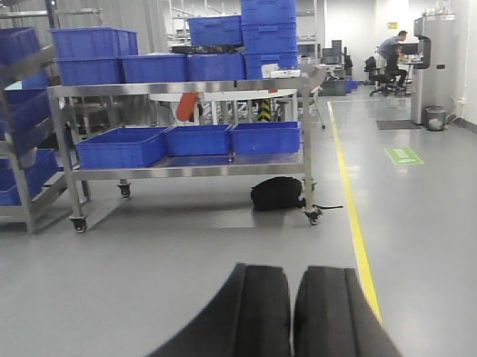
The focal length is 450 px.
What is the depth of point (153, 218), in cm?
285.0
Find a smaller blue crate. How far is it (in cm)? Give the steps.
Location: (209, 31)
Edges: (190, 30), (241, 30)
Span in the image = 241 - 190 = 51 px
Real span: about 29.3 cm
Depth = focal length * real span / span in the image = 450 * 29.3 / 51 = 258.5 cm
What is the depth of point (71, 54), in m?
2.417
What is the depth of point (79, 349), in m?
1.607
